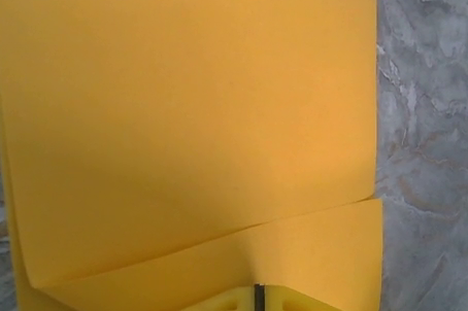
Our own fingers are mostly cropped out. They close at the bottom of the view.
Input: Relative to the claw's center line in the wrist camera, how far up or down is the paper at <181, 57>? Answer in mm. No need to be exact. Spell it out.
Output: fifty-five millimetres up
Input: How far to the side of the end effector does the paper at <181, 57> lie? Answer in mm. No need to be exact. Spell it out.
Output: fifteen millimetres to the left
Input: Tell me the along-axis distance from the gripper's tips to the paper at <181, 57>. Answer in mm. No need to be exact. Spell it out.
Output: eleven millimetres
